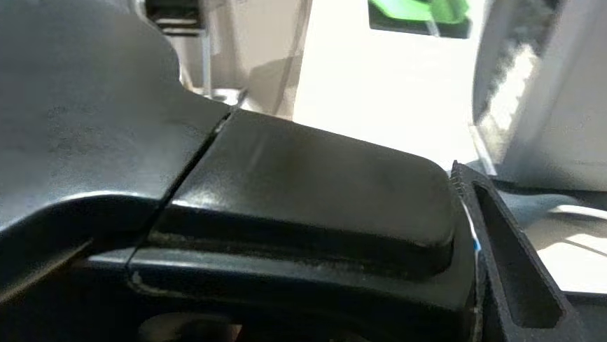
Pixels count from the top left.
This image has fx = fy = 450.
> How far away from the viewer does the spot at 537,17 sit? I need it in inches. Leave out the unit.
15.6
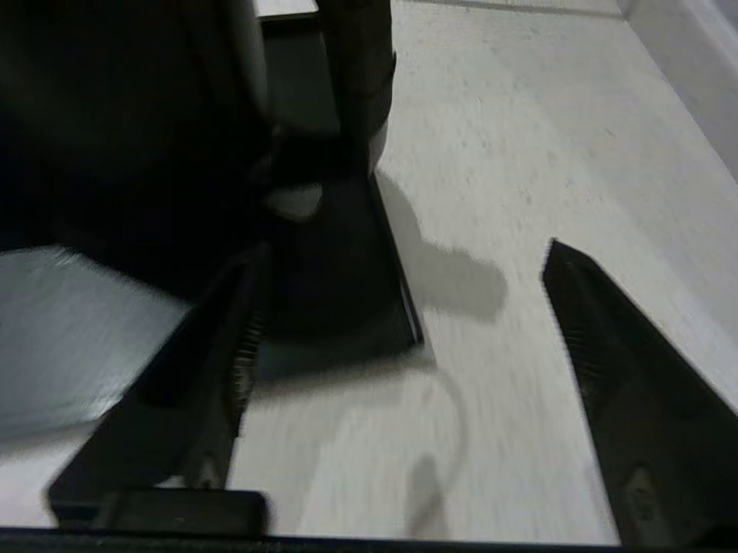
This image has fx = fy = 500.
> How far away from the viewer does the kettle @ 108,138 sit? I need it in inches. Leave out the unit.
7.6
